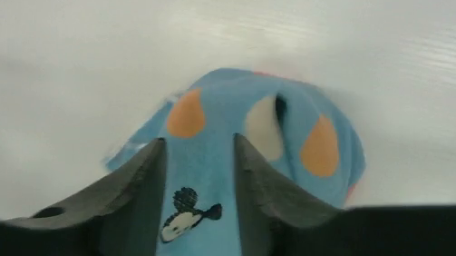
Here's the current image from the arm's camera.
Q: How far is the blue towel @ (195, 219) beyond where the jaws currently end, along the gripper axis in inches?
A: approximately 1.6 in
